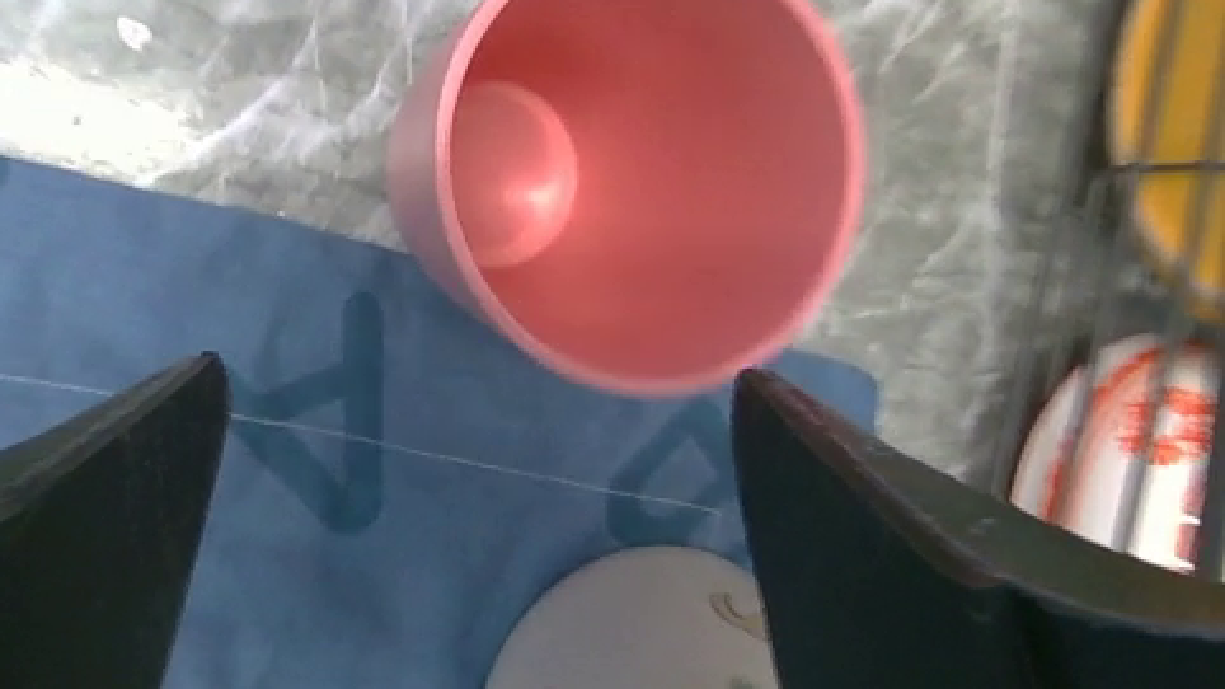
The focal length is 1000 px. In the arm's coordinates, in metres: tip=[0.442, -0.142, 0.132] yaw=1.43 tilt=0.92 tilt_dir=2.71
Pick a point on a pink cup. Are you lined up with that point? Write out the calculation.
Pink cup: at (629, 148)
Where the gripper would land if lowered straight down: (344, 330)
Gap right in the picture ≈ 0.063 m
Gap up in the picture ≈ 0.046 m
Picture right, in the arm's axes = (cos(yaw), sin(yaw)) = (cos(1.43), sin(1.43)) = (0.140, 0.990)
Picture up, in the arm's axes = (-sin(yaw), cos(yaw)) = (-0.990, 0.140)
Move = gap right × picture right + gap up × picture up = 0.063 × (0.140, 0.990) + 0.046 × (-0.990, 0.140) = (-0.037, 0.069) m
Goal = tip + move = (0.442, -0.142) + (-0.037, 0.069) = (0.405, -0.073) m
Distance to move = √((-0.037)² + 0.069²) = 0.078 m
Lined up (within 0.02 m)? 0.078 ≥ 0.02, so no
